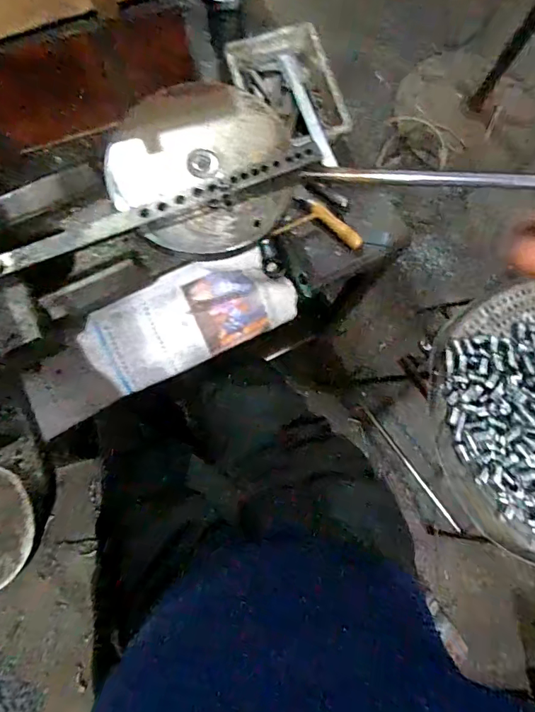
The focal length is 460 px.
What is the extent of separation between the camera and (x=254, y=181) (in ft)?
1.437

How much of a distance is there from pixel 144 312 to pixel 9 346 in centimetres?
15.4

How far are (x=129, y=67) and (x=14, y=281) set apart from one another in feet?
0.886

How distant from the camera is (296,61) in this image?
0.600 m

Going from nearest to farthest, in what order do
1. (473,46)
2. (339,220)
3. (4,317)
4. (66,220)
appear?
(4,317), (66,220), (339,220), (473,46)

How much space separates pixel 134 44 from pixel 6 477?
0.447 m

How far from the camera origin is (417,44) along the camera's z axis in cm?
143.6

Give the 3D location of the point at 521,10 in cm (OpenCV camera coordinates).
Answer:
(74.7, -101.3, 127.8)

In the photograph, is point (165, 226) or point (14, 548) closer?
point (14, 548)

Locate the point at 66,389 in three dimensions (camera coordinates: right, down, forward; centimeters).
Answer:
(-23.4, 3.7, 54.0)

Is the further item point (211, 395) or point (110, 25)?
point (211, 395)

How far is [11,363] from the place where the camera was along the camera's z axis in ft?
1.358

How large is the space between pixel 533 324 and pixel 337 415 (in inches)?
11.74

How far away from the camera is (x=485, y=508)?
603 millimetres

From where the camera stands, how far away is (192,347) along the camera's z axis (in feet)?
1.819

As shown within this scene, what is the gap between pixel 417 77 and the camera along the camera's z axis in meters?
1.471

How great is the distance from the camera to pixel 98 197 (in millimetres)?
486

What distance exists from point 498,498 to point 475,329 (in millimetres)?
218

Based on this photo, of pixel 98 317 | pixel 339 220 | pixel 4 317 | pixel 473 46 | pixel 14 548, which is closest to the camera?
pixel 14 548

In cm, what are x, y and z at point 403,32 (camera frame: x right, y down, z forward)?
(45.2, -107.3, 144.9)

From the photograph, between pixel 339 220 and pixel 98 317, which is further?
pixel 339 220

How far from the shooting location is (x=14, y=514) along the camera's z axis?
37.3 cm

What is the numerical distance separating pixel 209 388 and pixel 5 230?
0.295 m
